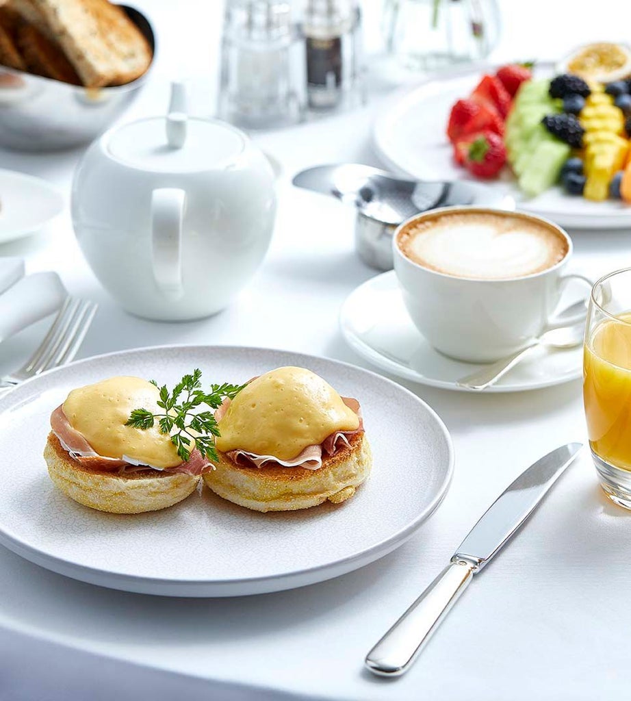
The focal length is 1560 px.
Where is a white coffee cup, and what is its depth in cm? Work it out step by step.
Position in the image: (481, 299)
Opposite edges: (402, 292), (583, 313)
Size in the image = √((583 − 402)² + (313 − 292)²) = 182 px
Physical size ≈ 11.3 cm
Distance from the camera = focal length × physical size ÷ size in the image = 1560 × 11.3 ÷ 182 = 96.9 cm
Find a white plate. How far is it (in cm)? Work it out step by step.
Position in the image: (421, 361)
Opposite edges: (341, 317), (579, 376)
Size in the image = √((579 − 341)² + (376 − 317)²) = 245 px
Physical size ≈ 15.6 cm
Distance from the camera = focal length × physical size ÷ size in the image = 1560 × 15.6 ÷ 245 = 99.3 cm
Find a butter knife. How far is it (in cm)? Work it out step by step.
Position in the image: (468, 563)
Opposite edges: (376, 672), (569, 443)
Size in the image = √((569 − 376)² + (672 − 443)²) = 299 px
Physical size ≈ 15.4 cm
Distance from the camera = focal length × physical size ÷ size in the image = 1560 × 15.4 ÷ 299 = 80.3 cm
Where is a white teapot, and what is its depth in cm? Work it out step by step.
Position in the image: (173, 211)
Opposite edges: (173, 319), (175, 83)
Size in the image = √((175 − 173)² + (319 − 83)²) = 236 px
Physical size ≈ 15.2 cm
Distance from the camera = focal length × physical size ÷ size in the image = 1560 × 15.2 ÷ 236 = 100.5 cm
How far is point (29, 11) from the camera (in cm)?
126.7
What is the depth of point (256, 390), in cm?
84.3
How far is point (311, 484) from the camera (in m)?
0.809
